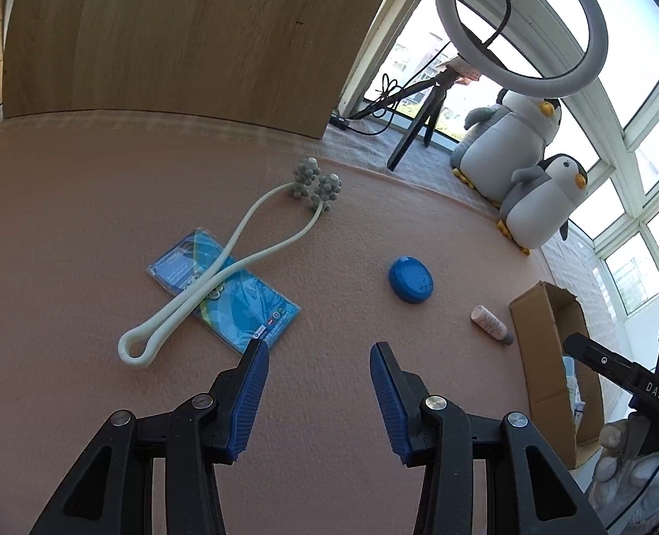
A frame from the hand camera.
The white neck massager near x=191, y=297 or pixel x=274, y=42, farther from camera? pixel x=274, y=42
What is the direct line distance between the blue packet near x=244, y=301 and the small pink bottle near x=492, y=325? 27.2 cm
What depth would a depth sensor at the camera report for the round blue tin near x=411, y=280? 27.6 cm
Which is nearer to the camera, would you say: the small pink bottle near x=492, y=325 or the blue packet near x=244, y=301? the blue packet
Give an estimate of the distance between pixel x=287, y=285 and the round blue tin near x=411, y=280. 12.3 cm
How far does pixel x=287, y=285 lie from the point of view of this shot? 23.4 cm
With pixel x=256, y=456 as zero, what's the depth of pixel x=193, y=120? 15.1 cm
